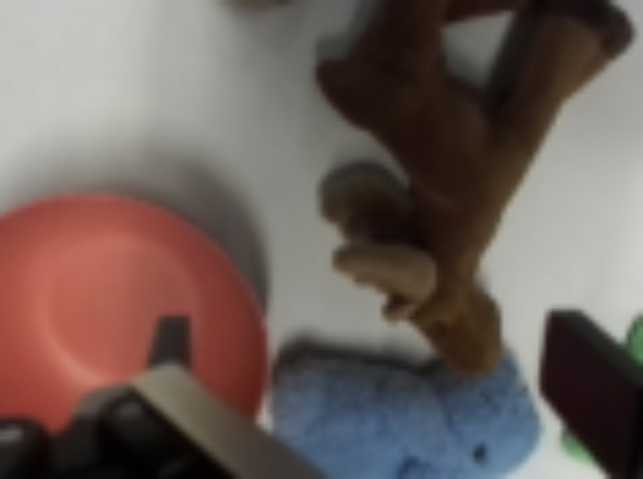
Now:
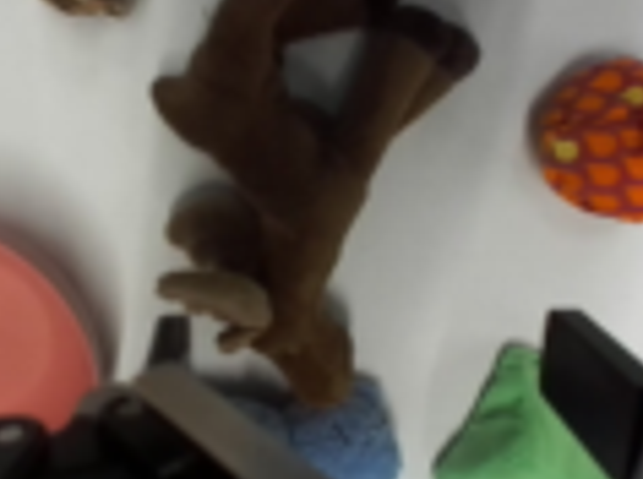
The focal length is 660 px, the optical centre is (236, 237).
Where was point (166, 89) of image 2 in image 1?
[332, 72]
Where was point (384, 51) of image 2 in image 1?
[552, 33]
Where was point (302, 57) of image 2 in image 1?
[455, 38]
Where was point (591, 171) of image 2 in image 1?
out of view
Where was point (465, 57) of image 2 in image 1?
[621, 37]
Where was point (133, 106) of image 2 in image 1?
[290, 88]
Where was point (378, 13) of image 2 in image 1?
out of view
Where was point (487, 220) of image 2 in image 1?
[629, 196]
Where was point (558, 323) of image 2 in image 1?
on the gripper
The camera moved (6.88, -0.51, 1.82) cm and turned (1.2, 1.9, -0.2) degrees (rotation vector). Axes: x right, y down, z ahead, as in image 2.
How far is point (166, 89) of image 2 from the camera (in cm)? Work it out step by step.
In image 1: (332, 72)
Lens distortion: small
With the camera's turn undone = (332, 72) rotated by (-1.2, -1.9, 0.2) degrees = (310, 88)
Disparity in x = 310 - 166 = 144 px
Pixels from centre = 310 - 236 = 74 px
Depth = (focal length · move right - pixels from centre · move ahead) / disparity = (660 · 6.88 - 74 · 1.82) / 144 = (4540.8 - 134.68) / 144 = 4406.12 / 144 = 30.6 cm
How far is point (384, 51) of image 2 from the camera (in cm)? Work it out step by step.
In image 1: (552, 33)
Lens distortion: small
With the camera's turn undone = (552, 33) rotated by (-1.2, -1.9, 0.2) degrees = (524, 52)
Disparity in x = 524 - 384 = 140 px
Pixels from centre = 524 - 236 = 288 px
Depth = (focal length · move right - pixels from centre · move ahead) / disparity = (660 · 6.88 - 288 · 1.82) / 140 = (4540.8 - 524.16) / 140 = 4016.64 / 140 = 28.7 cm
